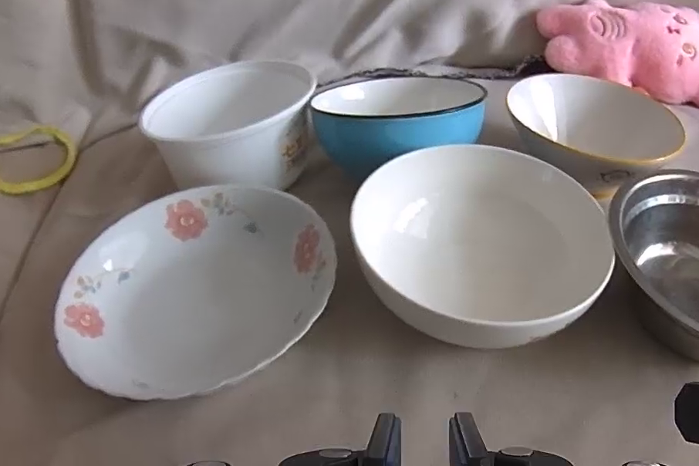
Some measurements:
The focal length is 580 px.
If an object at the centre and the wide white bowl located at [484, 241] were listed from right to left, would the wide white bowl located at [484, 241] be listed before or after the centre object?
Before
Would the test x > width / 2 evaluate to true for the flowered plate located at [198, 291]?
No
